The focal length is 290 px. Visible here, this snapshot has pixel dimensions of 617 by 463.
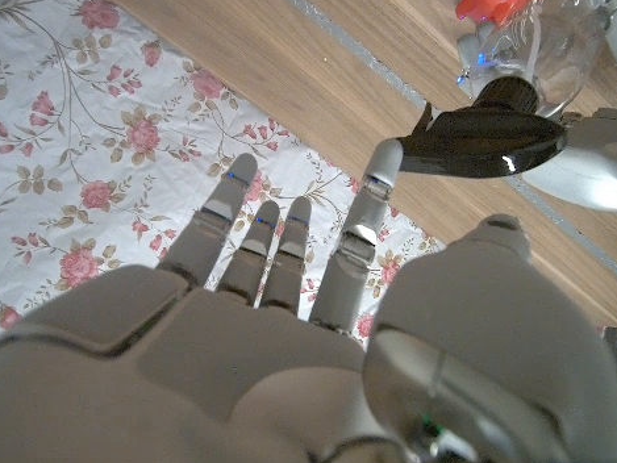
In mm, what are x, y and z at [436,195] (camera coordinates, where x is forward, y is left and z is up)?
(573, -248, 64)

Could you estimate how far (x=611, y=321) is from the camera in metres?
0.674

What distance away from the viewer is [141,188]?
0.527m

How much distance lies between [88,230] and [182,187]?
166 millimetres

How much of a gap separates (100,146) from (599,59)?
68.1 cm

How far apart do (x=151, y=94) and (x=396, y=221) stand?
0.566 metres

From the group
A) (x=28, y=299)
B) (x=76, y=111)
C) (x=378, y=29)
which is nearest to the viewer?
(x=378, y=29)

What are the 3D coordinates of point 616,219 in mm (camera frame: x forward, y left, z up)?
(424, -440, 16)

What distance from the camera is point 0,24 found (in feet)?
1.564

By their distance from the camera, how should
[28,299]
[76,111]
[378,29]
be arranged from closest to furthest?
[378,29], [28,299], [76,111]

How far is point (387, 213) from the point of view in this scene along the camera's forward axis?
2.264 ft

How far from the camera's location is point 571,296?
0.659 meters

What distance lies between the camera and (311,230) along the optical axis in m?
0.628

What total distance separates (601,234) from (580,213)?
0.195 ft

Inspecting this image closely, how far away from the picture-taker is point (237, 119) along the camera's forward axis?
0.596m

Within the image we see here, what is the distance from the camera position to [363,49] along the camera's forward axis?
382 millimetres

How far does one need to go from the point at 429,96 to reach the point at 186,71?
45.5cm

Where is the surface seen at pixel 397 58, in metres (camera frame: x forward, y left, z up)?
(0.372, -0.111, 0.198)

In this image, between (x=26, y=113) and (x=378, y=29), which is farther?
(x=26, y=113)

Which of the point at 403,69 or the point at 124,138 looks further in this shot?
the point at 124,138

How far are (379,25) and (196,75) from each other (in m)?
0.387

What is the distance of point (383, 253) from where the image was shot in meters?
0.679

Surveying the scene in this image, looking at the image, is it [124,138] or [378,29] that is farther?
[124,138]
